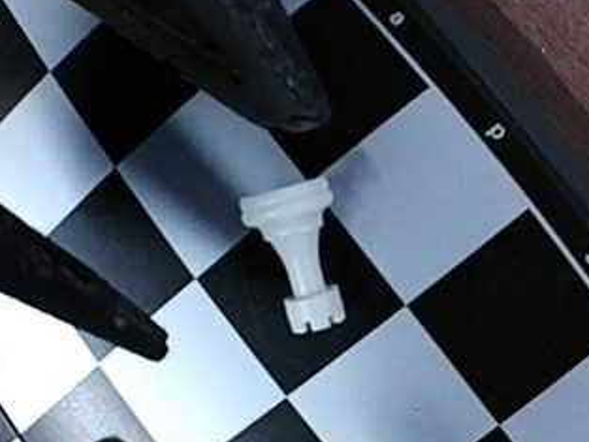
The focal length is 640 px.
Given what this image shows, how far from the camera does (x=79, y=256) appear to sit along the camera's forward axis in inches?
5.59

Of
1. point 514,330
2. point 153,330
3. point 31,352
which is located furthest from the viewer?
point 31,352

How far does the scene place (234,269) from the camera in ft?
0.439

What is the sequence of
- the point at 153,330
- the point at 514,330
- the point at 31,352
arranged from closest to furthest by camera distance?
the point at 153,330
the point at 514,330
the point at 31,352

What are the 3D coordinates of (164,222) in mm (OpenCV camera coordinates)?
(-28, 0, 138)

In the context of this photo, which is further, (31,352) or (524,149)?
(31,352)

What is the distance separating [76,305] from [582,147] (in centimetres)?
11.2

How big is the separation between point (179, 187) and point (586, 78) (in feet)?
0.314

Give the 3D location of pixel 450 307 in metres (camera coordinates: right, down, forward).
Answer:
(0.031, 0.017, 0.124)

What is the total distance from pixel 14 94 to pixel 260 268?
7.7 cm

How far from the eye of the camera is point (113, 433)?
139 millimetres

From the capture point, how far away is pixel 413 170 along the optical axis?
0.127 meters

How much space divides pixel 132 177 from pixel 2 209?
59mm

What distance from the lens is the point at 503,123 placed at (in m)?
0.124

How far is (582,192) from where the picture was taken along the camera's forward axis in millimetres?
119

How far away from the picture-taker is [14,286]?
0.081 meters

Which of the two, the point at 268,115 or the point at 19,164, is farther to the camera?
the point at 19,164

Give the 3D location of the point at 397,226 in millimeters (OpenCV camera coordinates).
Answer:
(21, 1, 127)

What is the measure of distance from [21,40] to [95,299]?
0.092m

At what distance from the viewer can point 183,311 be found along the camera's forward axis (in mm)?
136

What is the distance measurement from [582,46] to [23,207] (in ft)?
0.453

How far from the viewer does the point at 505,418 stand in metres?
0.121

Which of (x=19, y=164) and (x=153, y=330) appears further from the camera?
(x=19, y=164)
